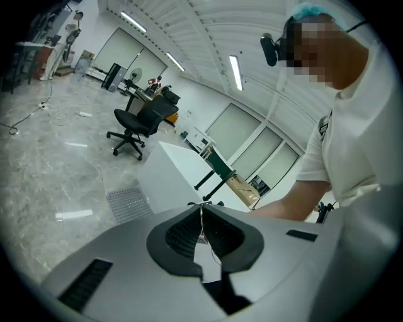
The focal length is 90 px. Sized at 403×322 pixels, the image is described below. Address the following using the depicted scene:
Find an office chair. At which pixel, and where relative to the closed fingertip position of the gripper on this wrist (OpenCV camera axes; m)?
(137, 122), offset (-0.850, -0.542, 0.983)

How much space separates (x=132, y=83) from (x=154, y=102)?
4.25 metres

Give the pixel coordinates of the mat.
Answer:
[129,203]

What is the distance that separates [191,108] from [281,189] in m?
5.08

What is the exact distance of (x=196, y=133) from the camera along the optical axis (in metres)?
3.61

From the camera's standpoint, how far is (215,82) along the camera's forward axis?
361.9 centimetres

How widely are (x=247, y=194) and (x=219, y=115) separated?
126.40 inches

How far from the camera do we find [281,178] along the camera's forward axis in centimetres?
269.6

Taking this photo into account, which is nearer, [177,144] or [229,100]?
[177,144]

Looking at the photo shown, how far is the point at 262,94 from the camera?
224.8 cm

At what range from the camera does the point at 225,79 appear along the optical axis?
2683 mm

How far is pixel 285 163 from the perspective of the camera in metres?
2.65

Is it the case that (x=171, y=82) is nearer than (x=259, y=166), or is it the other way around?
(x=259, y=166)

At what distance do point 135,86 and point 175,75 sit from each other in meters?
2.32

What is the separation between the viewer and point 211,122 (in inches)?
152.30

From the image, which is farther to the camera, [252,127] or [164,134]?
[252,127]

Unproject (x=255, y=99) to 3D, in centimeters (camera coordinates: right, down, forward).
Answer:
(192.2, -210.6, 275.4)

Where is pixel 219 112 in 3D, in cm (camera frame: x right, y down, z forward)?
(81.9, -199.5, 373.3)

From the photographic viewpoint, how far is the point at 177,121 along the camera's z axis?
453.9 cm
